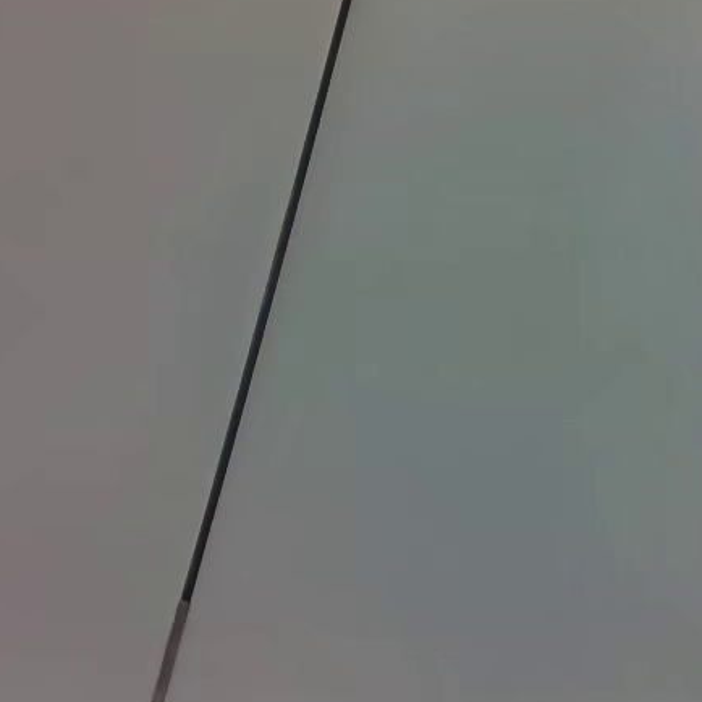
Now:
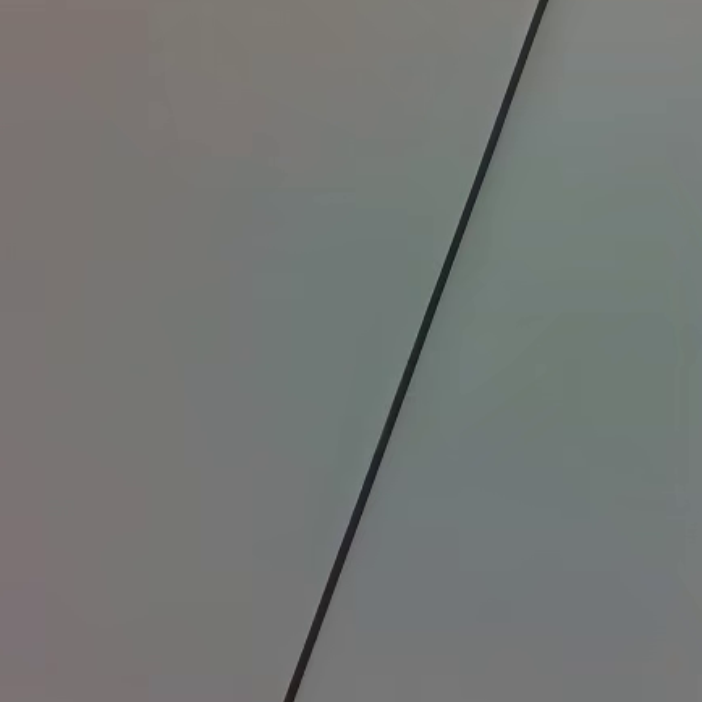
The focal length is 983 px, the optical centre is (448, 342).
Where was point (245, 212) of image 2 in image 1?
[80, 59]
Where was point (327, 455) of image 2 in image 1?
[204, 318]
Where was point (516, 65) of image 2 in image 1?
out of view
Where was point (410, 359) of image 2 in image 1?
[284, 211]
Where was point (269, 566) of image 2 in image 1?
[154, 438]
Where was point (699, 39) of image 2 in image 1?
out of view
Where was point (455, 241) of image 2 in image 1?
[321, 79]
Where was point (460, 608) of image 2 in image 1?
[359, 461]
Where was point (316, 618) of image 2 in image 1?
[211, 486]
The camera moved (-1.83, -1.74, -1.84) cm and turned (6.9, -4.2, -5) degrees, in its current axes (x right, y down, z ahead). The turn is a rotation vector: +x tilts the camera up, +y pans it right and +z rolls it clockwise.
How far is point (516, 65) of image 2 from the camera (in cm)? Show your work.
Match in image 1: out of view, so can't triangulate
Depth by eye ≈ 47.6 cm
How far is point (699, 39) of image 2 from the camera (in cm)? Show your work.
Match in image 1: out of view, so can't triangulate
Depth by eye ≈ 47.9 cm
